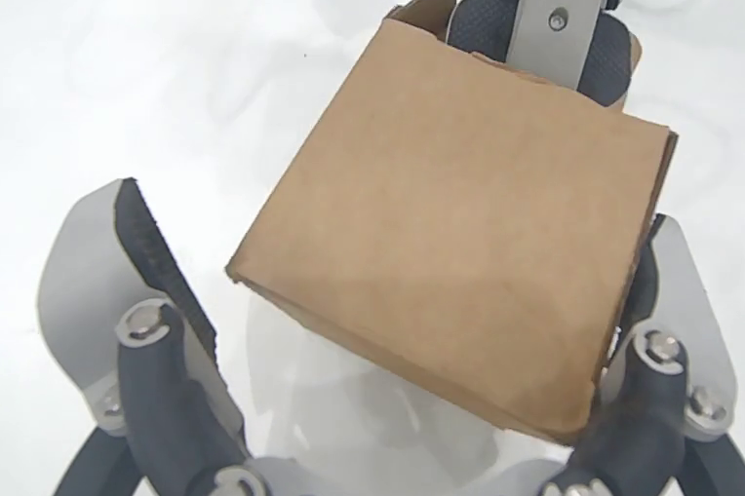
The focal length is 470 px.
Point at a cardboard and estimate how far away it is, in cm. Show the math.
Location: (456, 223)
Opposite edges: (324, 114), (621, 306)
Apparent span = sqrt((621 - 324)^2 + (306 - 114)^2) = 354 px
Physical span ≈ 8.1 cm
Distance from the camera = focal length * physical span / apparent span = 470 * 8.1 / 354 = 10.8 cm
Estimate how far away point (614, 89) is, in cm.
14.3
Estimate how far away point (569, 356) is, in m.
0.091
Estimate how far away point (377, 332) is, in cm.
9.3
